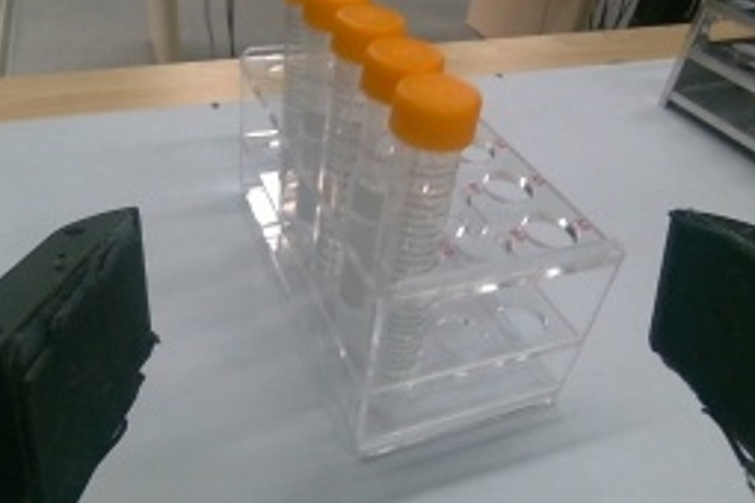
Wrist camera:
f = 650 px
Is the orange cap located at (436, 105) small enough across to fit a 4 centimetres opening? Answer yes or no.
Answer:
Yes
